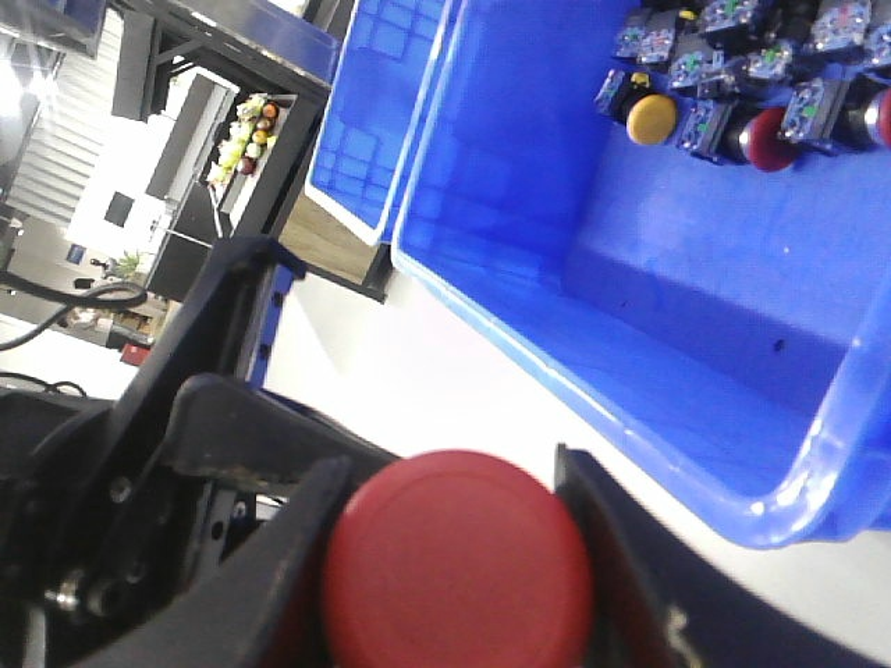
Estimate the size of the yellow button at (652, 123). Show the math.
True size ~ 3.6 cm
Edge pixels: (652, 95), (652, 144)
Size in the image = 144 - 95 = 49 px
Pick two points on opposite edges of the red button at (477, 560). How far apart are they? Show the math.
True size ~ 3.4 cm
Edge pixels: (326, 560), (588, 560)
Size in the image = 588 - 326 = 262 px
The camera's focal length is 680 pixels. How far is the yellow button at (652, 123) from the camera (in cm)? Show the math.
Distance = focal length * true size / size in the image = 680 * 3.6 / 49 = 50.0 cm
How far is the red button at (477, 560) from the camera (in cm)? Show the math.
Distance = focal length * true size / size in the image = 680 * 3.4 / 262 = 8.8 cm
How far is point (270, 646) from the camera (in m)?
0.066
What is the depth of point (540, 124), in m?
0.582
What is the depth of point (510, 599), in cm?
8.6
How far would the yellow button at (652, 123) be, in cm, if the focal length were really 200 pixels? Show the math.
Distance = focal length * true size / size in the image = 200 * 3.6 / 49 = 14.7 cm
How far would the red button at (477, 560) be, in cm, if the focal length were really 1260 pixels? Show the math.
Distance = focal length * true size / size in the image = 1260 * 3.4 / 262 = 16.4 cm
